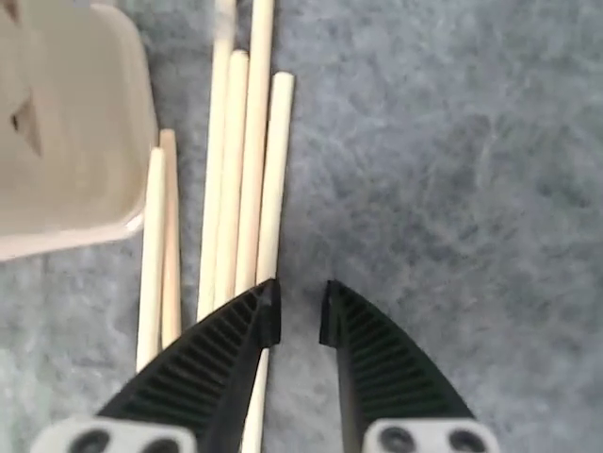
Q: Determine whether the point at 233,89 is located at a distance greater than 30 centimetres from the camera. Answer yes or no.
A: No
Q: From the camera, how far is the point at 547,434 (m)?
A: About 0.114 metres
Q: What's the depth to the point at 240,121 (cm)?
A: About 12.6 centimetres
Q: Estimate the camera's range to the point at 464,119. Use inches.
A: About 4.5 inches
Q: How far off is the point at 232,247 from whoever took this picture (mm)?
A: About 125 millimetres
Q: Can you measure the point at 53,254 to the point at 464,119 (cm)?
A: About 13.6 centimetres
